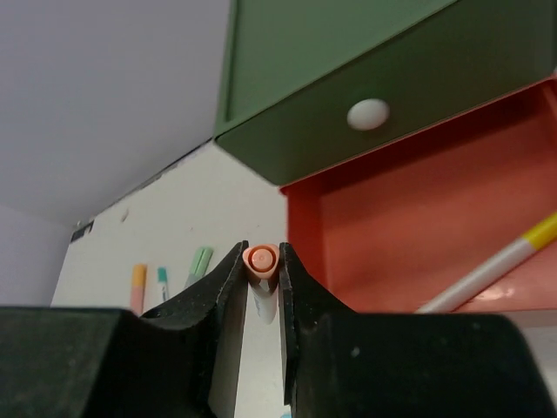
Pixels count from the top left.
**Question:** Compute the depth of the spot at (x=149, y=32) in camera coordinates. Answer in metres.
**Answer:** From the viewpoint of this photo, the spot at (x=149, y=32) is 0.512 m away.

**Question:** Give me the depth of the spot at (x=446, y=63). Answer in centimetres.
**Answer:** Along the camera's viewing axis, the spot at (x=446, y=63) is 17.0 cm out.

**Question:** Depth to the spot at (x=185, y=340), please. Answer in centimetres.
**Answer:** The distance from the camera to the spot at (x=185, y=340) is 4.6 cm.

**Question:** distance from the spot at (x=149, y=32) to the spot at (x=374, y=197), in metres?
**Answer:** The distance of the spot at (x=149, y=32) from the spot at (x=374, y=197) is about 0.439 m.

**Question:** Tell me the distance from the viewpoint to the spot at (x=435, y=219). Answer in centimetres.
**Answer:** Relative to the camera, the spot at (x=435, y=219) sits at a depth of 25.6 cm.

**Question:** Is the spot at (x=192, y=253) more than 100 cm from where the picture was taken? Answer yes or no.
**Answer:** no

